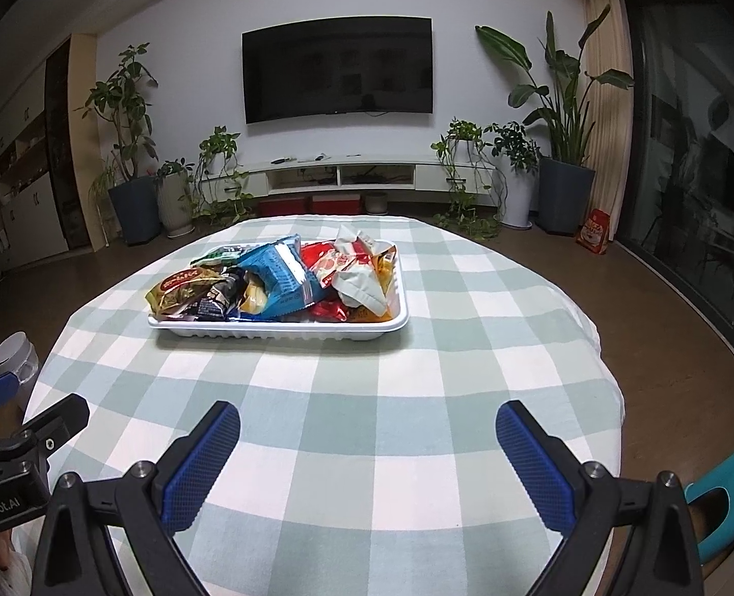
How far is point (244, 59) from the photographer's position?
1.631m

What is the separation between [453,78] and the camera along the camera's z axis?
1.748 metres

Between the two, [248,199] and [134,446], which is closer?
[134,446]

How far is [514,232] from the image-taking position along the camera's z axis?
196.2 centimetres

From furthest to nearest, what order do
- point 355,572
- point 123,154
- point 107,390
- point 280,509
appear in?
point 123,154
point 107,390
point 280,509
point 355,572

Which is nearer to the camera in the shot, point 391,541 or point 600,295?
point 391,541

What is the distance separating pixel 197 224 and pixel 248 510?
2.447 meters

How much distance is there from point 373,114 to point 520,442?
2.313 m

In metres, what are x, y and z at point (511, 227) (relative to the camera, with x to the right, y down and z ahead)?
(1.035, -0.516, 2.037)

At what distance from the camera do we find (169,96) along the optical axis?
5.631 ft

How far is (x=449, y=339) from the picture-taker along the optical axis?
0.293m

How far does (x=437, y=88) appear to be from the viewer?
1803 mm

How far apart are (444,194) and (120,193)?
2.510m

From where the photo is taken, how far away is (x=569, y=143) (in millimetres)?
1628

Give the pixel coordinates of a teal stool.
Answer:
(732, 490)

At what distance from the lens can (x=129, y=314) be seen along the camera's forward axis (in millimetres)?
347

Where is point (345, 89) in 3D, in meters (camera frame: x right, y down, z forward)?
(-0.151, -1.463, 1.830)

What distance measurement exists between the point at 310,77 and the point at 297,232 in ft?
6.276

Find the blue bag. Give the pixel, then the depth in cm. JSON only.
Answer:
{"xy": [279, 279], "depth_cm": 29.9}
